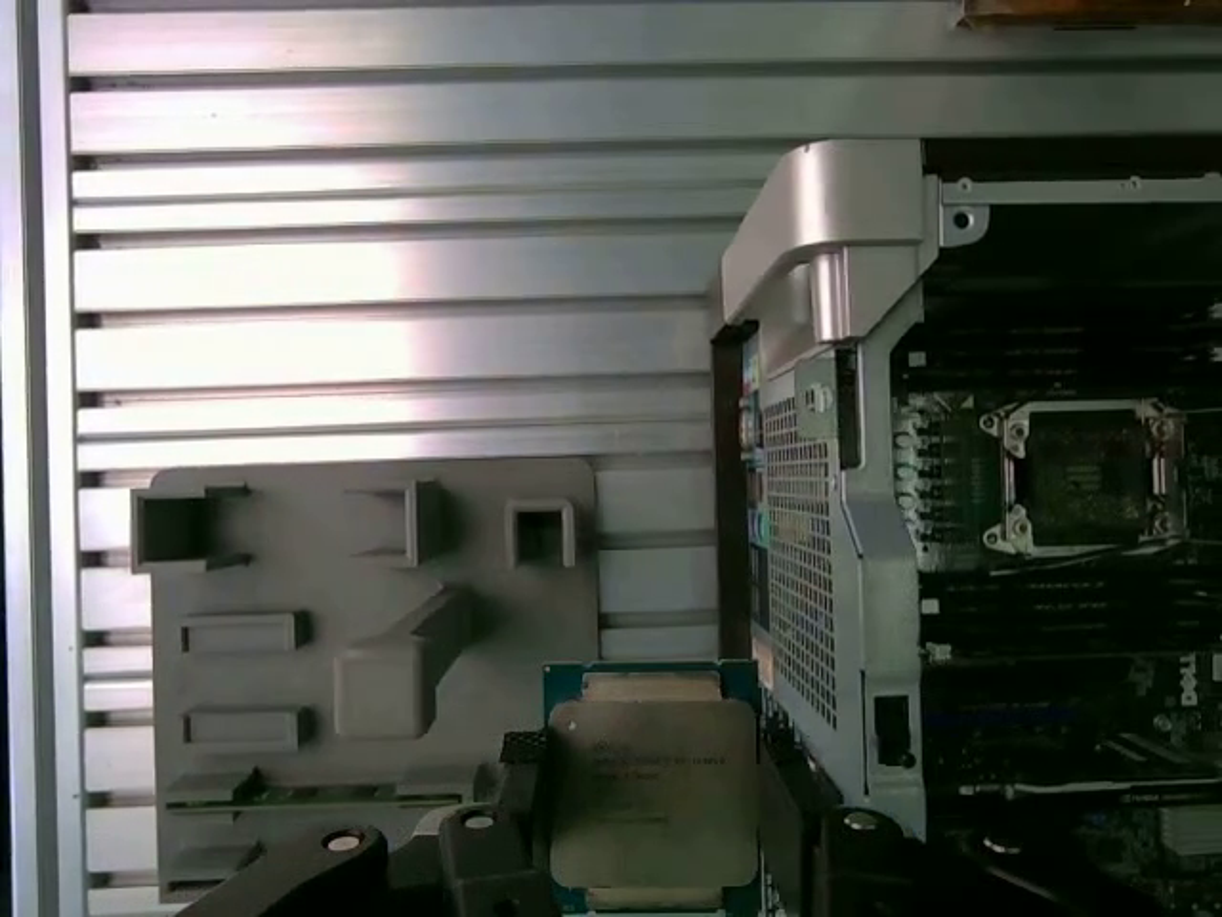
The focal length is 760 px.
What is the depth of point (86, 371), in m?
0.376
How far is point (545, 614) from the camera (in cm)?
37.4
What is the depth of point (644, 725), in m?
0.153
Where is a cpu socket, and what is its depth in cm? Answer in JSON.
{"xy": [1089, 467], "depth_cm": 36.4}
